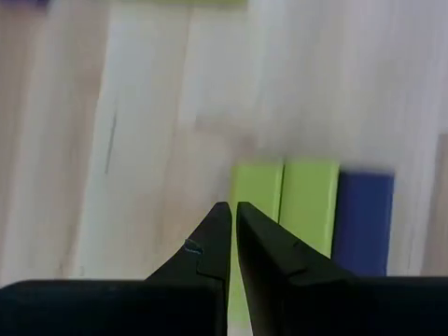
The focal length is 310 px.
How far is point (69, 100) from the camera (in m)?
0.172
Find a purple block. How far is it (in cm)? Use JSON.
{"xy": [364, 219], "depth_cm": 13.8}
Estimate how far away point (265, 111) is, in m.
0.159
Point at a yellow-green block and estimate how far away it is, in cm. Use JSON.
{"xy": [287, 202], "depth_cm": 14.3}
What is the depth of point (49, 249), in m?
0.170
